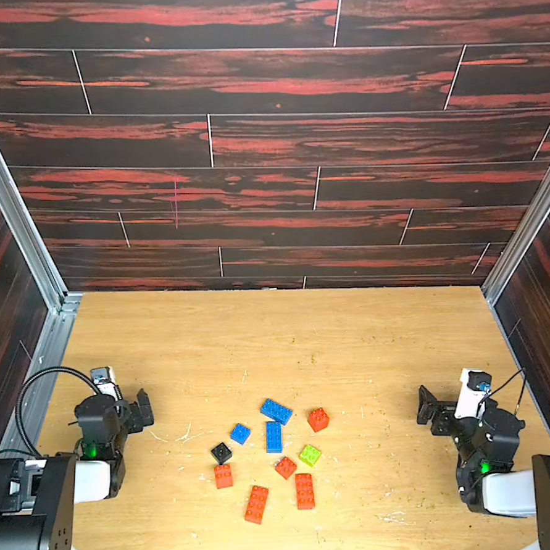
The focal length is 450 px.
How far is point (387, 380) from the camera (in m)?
1.060
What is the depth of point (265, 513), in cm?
86.7
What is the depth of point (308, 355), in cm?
110.4
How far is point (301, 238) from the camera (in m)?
1.108
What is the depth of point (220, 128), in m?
0.890
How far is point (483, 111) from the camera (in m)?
0.872
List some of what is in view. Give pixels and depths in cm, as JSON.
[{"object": "green square brick", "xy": [309, 454], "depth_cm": 92.6}, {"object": "red long brick", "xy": [254, 512], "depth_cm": 85.3}, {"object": "black square brick", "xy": [221, 452], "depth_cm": 92.4}]
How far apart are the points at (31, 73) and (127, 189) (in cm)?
26.4
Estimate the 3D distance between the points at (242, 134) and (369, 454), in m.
0.696
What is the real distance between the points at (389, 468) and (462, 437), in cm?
18.0
